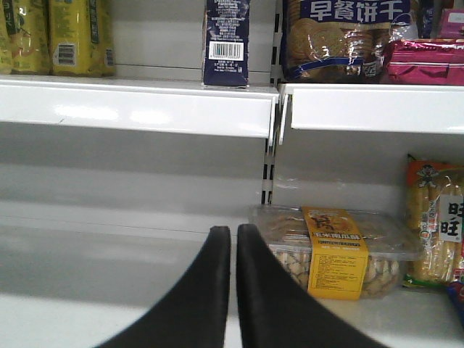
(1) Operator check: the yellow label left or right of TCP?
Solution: To grasp the yellow label, the jaws have to slide right.
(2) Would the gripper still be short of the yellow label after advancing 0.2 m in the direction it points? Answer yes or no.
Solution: Yes
